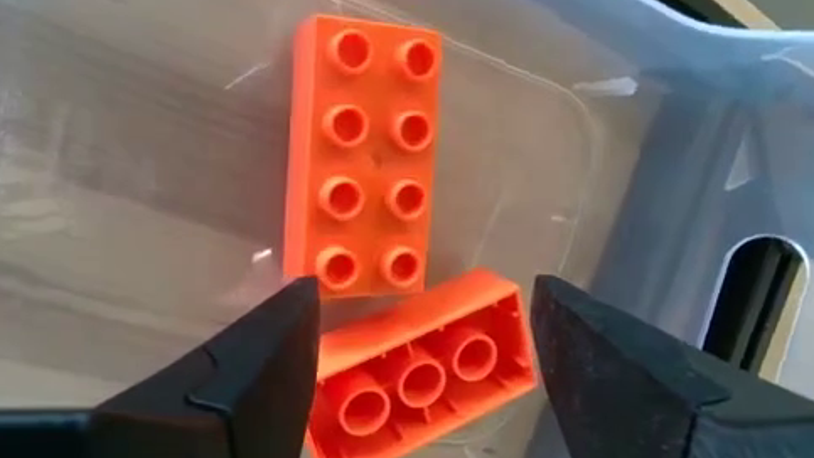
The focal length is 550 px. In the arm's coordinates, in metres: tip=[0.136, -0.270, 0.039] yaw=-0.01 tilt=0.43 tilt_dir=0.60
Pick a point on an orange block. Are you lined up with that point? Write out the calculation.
Orange block: pixel (425, 364)
Spot straight below the gripper: (392, 271)
Offset right in the image ≈ 0.012 m
Offset up in the image ≈ -0.028 m
Image right, in the arm's axes = (cos(yaw), sin(yaw)) = (cos(-0.01), sin(-0.01)) = (1.000, -0.010)
Image up, in the arm's axes = (-sin(yaw), cos(yaw)) = (0.010, 1.000)
Move = offset right × image right + offset up × image up = 0.012 × (1.000, -0.010) + (-0.028) × (0.010, 1.000) = (0.012, -0.028) m
Target = tip + move = (0.136, -0.270) + (0.012, -0.028) = (0.148, -0.298) m
Distance to move = √(0.012² + (-0.028)²) = 0.030 m
Lined up (within 0.02 m)? 0.030 ≥ 0.02, so no
